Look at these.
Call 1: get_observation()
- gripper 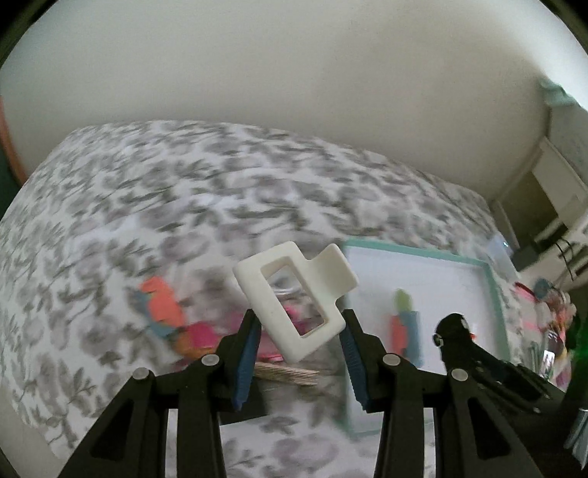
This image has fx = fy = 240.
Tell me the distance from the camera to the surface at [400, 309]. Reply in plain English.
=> Around 25.6 cm.
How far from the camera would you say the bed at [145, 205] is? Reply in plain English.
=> Looks like 31.6 cm.
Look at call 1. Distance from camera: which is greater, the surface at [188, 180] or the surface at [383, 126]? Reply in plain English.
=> The surface at [383, 126] lies farther out.
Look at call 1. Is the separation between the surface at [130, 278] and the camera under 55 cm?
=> yes
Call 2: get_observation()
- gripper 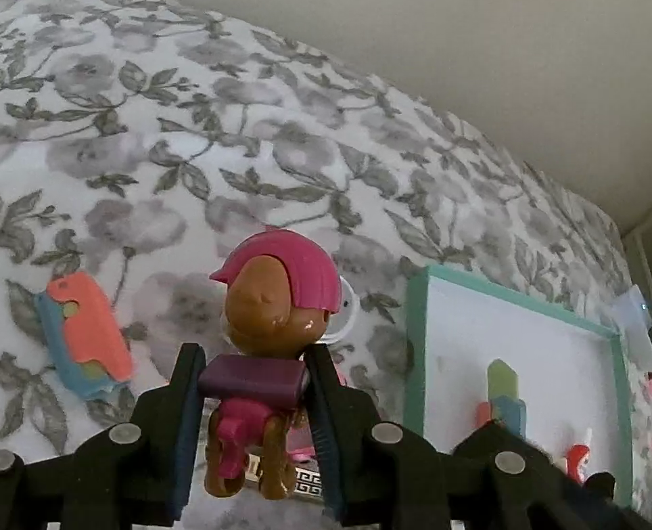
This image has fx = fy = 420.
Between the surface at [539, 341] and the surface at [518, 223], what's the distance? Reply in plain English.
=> About 14.5 cm, straight-line.
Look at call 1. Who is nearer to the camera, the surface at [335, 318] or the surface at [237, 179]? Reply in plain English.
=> The surface at [335, 318] is closer to the camera.
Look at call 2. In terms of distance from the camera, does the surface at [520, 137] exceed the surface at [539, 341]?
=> yes
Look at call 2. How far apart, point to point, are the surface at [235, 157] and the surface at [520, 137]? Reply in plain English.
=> My estimate is 44.2 cm.
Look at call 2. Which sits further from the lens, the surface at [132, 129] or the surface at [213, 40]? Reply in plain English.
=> The surface at [213, 40], by depth.
